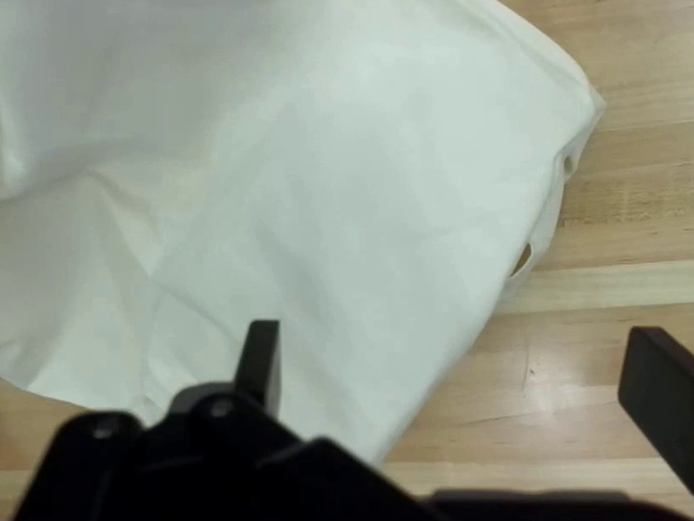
Measured from the camera, the point at (649, 424) is 14.8 cm away.
The camera's distance to the point at (56, 409) is greater than its distance to the point at (449, 52) by 17.1 cm.
The point at (469, 74) lies at roughly 29.3 cm from the camera.
The distance between the lens and the cloth at pixel (305, 166) is 32.0 cm.
distance from the point at (449, 52) to the cloth at pixel (305, 166) is roughly 8.8 cm
